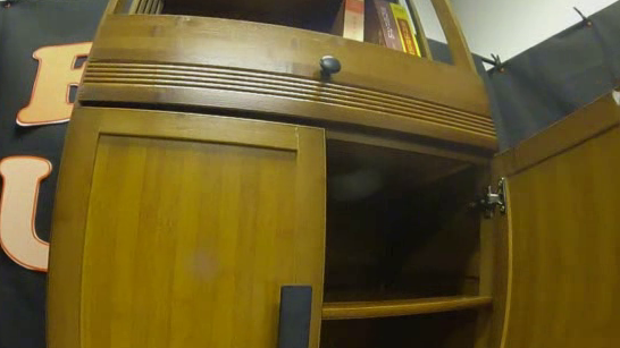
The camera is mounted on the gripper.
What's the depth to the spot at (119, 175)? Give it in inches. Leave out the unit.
12.1
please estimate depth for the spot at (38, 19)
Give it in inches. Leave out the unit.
31.9
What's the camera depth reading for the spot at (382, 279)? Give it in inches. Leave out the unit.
29.3
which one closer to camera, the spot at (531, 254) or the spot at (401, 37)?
spot at (531, 254)
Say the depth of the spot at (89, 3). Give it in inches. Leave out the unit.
34.9
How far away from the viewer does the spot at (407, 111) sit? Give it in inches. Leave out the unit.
17.7
